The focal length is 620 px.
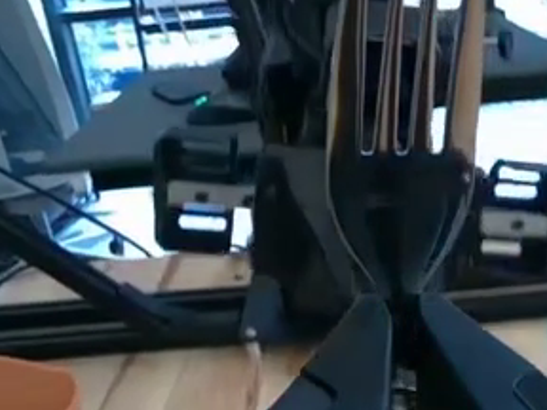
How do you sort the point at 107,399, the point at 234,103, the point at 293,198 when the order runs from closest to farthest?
the point at 293,198
the point at 107,399
the point at 234,103

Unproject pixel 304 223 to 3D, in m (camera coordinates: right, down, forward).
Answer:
(0.013, 0.007, 0.251)

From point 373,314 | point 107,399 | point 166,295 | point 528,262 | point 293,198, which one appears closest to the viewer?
point 373,314

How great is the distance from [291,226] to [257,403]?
277 mm

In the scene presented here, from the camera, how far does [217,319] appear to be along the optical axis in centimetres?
56.7

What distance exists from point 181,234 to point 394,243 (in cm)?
18.9

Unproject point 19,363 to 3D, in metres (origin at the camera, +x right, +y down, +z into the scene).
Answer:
(-0.186, 0.118, 0.475)

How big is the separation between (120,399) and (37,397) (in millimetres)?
69

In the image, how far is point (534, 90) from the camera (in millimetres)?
823

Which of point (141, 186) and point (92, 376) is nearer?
point (92, 376)

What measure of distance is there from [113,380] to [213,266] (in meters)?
0.193

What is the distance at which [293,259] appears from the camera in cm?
26.1

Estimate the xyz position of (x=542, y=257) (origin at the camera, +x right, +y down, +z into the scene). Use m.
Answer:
(0.127, 0.025, 0.279)

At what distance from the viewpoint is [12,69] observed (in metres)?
1.925

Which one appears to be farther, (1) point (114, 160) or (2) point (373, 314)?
(1) point (114, 160)

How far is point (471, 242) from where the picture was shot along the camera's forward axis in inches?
11.06

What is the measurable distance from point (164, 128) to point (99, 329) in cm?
45.2

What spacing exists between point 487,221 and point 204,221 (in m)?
0.130

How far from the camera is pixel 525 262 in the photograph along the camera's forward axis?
0.930 feet

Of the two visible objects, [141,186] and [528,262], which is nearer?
[528,262]

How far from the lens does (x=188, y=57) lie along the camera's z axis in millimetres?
3133

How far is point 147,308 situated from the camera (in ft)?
1.872

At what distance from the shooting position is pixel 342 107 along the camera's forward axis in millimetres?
111
